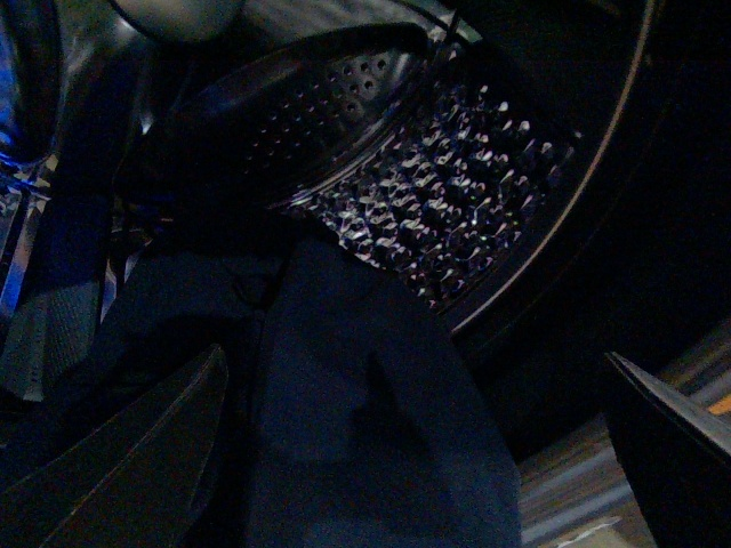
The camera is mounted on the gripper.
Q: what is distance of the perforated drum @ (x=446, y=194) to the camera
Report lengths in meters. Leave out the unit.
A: 0.449
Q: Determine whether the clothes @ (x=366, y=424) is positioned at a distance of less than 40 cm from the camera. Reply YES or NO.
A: YES.
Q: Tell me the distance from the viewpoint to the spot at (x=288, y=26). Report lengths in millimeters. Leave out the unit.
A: 440
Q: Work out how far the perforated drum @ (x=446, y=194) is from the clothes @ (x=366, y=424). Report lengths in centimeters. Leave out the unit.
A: 29.6
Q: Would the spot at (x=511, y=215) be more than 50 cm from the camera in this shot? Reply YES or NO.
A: NO.
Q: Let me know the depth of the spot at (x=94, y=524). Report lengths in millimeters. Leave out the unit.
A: 62
